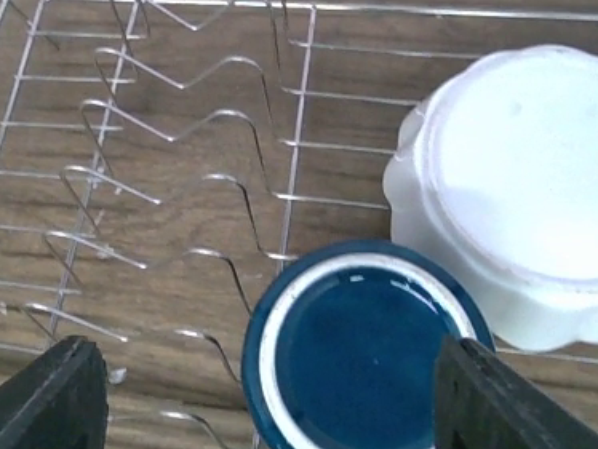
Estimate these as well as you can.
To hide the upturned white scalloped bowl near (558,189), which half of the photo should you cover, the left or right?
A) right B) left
A
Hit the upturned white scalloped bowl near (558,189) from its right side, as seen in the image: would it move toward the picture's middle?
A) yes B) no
A
